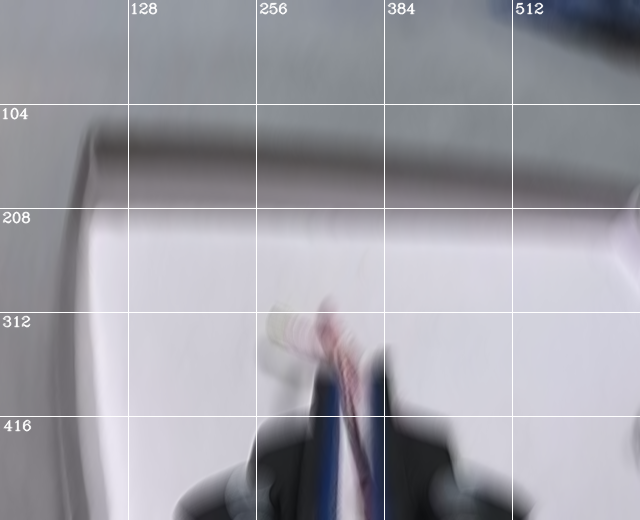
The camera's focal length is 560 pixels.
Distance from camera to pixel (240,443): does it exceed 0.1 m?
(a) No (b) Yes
b
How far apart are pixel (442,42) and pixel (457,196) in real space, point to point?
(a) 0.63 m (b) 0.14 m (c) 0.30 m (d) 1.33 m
c
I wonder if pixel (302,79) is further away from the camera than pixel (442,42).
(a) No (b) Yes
a
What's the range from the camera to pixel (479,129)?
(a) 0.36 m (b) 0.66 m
a
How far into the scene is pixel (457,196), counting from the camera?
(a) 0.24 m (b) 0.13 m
a
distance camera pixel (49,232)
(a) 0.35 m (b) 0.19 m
b
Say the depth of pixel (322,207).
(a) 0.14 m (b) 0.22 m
b
